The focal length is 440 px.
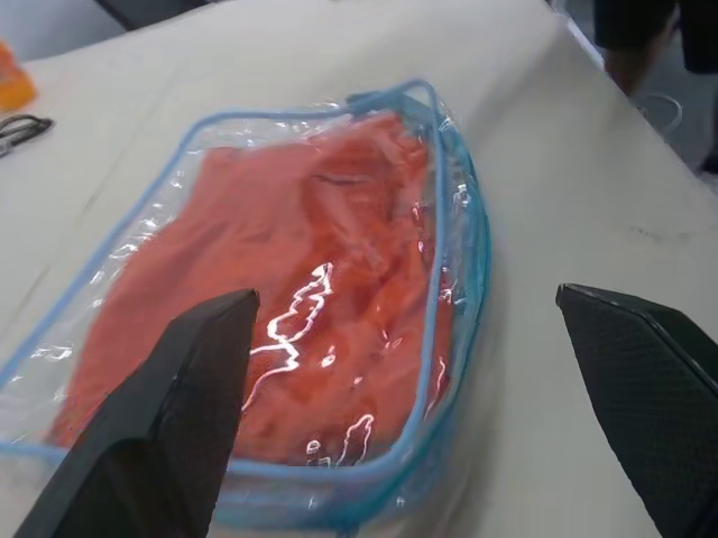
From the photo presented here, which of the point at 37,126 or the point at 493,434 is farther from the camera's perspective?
the point at 37,126

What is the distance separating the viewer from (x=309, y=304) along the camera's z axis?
0.169 meters

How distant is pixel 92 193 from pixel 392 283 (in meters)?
0.340

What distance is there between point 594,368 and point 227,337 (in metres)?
0.071

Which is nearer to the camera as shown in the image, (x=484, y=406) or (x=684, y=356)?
(x=684, y=356)

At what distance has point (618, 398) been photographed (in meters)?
0.079

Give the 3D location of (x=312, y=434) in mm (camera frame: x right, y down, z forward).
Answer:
(-14, 51, 139)

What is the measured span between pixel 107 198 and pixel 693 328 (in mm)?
409

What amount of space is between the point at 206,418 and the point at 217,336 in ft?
0.045

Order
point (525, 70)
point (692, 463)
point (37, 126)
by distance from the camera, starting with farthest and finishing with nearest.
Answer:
point (37, 126) > point (525, 70) > point (692, 463)

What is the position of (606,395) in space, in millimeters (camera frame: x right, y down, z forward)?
(47, 23, 83)

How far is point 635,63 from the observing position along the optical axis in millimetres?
371

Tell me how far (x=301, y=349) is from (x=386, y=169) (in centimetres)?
10.6

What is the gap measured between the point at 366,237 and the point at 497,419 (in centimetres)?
8.9

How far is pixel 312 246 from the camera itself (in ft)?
0.624

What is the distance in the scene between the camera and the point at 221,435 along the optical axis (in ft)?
0.247

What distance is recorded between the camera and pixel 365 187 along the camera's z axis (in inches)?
8.38

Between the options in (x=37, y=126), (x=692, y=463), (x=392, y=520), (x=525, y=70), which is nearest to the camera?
(x=692, y=463)

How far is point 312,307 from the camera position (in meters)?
0.168

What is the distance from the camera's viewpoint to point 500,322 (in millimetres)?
179

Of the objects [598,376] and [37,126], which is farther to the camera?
[37,126]

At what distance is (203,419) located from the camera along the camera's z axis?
69mm

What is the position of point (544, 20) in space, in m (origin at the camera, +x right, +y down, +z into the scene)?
(0.170, -0.230, 0.399)
